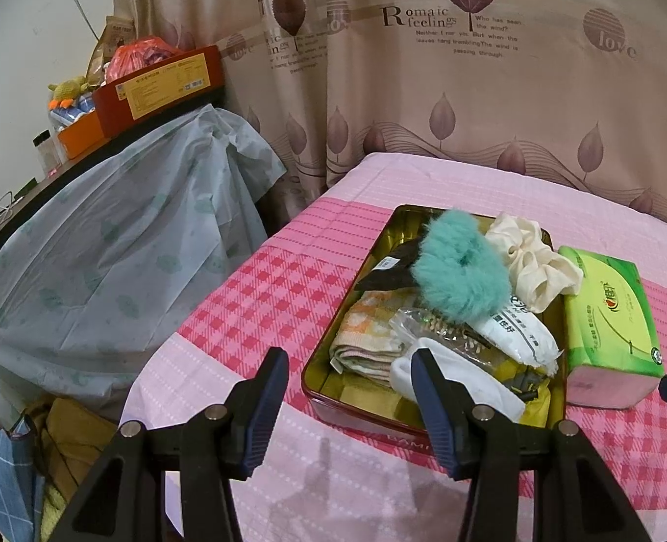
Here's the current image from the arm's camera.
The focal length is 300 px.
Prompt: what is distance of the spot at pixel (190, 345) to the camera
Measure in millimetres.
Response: 279

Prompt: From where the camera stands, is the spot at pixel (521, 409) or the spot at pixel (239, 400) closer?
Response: spot at pixel (239, 400)

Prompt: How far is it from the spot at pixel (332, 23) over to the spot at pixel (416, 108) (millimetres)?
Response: 231

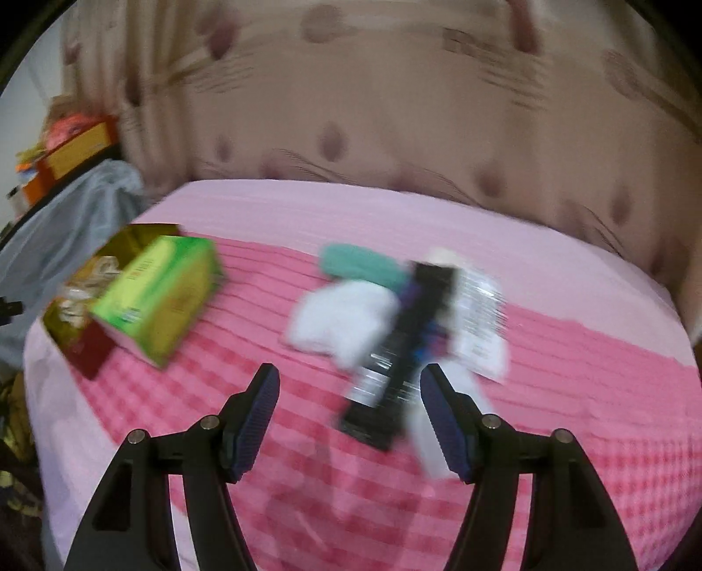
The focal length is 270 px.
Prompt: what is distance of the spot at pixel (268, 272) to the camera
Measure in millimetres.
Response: 282

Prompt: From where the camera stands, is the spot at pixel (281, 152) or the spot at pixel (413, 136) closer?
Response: spot at pixel (413, 136)

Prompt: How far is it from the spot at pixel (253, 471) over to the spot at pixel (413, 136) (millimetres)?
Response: 439

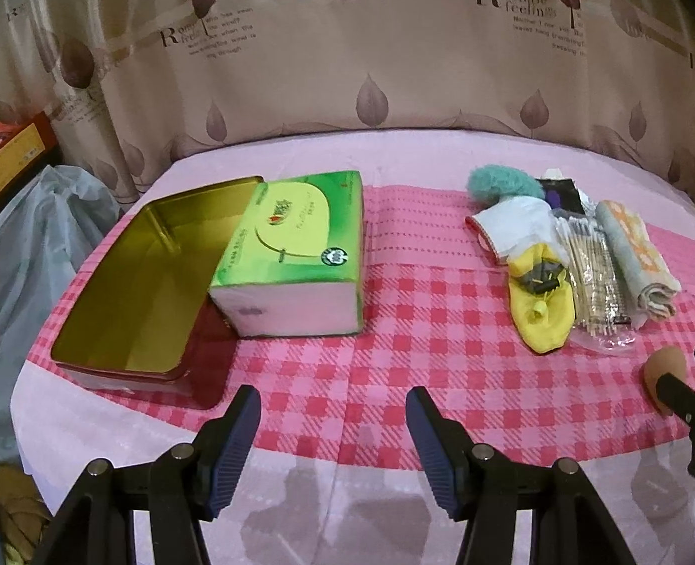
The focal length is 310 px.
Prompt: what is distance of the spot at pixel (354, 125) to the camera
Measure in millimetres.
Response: 511

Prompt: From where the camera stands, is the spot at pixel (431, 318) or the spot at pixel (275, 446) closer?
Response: spot at pixel (275, 446)

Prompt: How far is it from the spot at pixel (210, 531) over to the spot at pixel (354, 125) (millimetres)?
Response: 592

